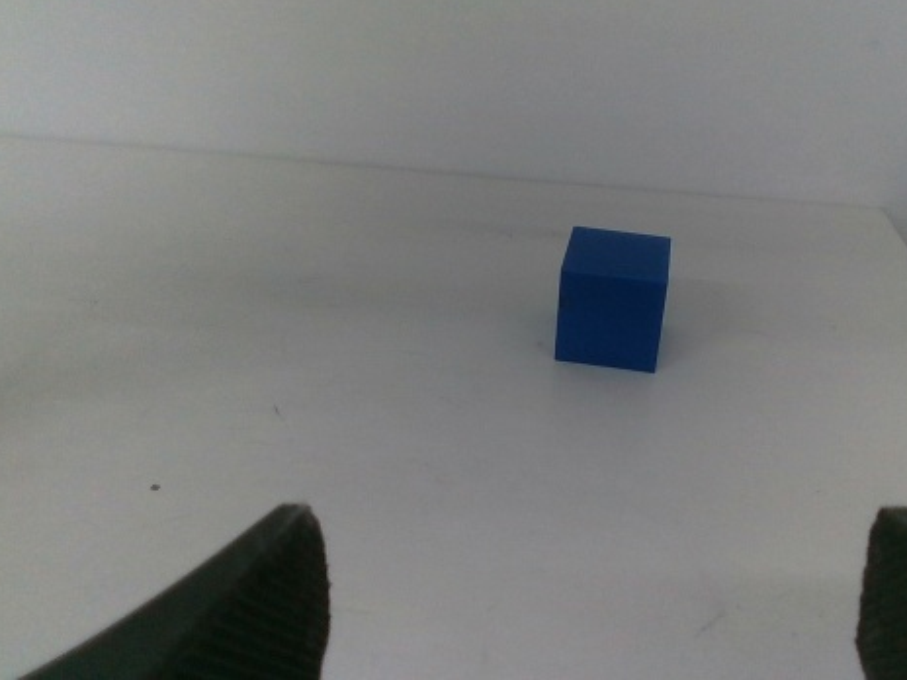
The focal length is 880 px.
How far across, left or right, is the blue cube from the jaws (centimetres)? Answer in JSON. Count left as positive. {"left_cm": -2.3}
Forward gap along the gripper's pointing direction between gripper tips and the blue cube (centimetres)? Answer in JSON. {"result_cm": 31.4}
